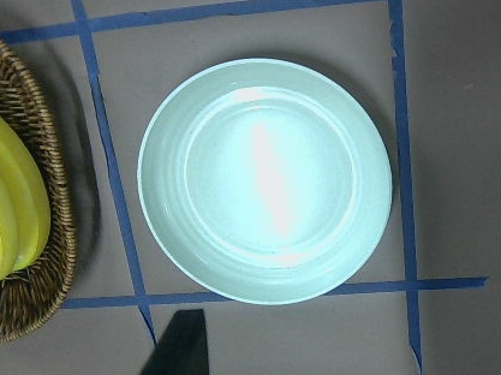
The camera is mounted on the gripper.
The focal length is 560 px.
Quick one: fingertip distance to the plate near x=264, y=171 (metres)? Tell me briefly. roughly 0.298 metres
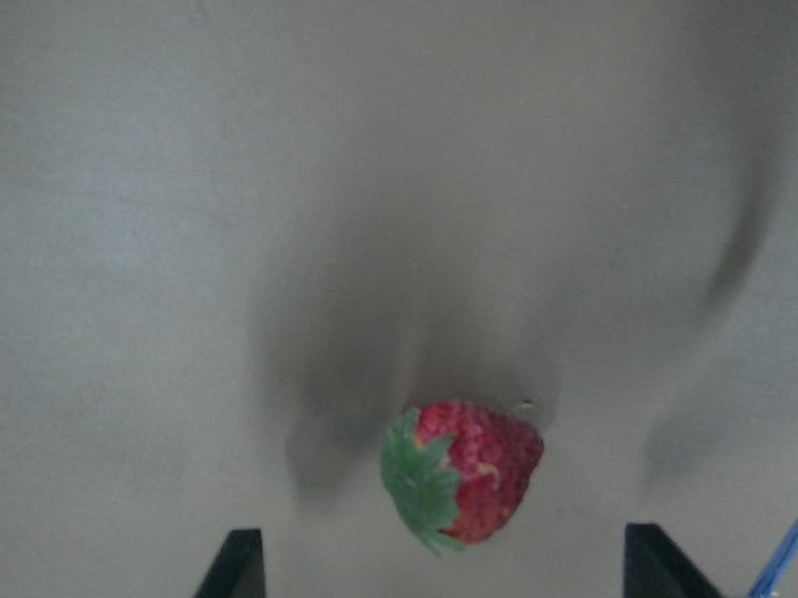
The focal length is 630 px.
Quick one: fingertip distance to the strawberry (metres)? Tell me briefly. roughly 0.044 metres
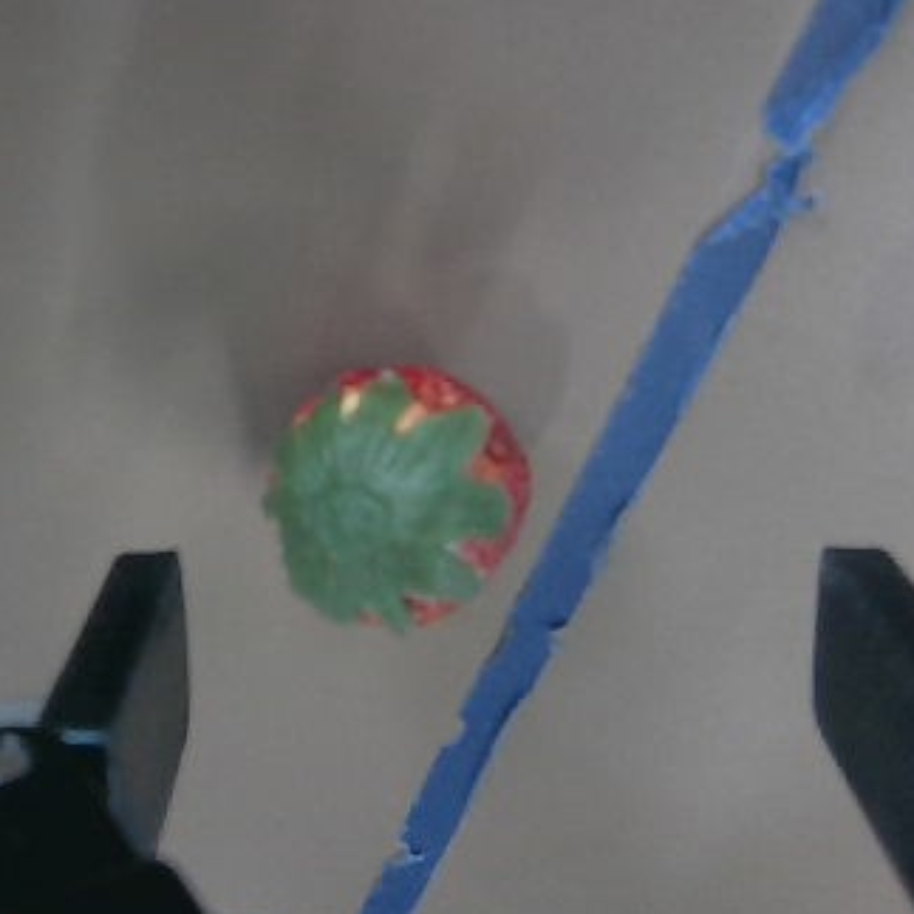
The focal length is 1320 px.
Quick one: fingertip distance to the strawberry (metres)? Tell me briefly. roughly 0.023 metres
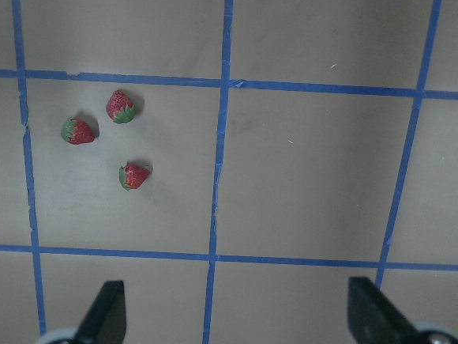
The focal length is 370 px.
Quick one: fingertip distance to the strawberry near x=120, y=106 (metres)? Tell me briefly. roughly 0.304 metres
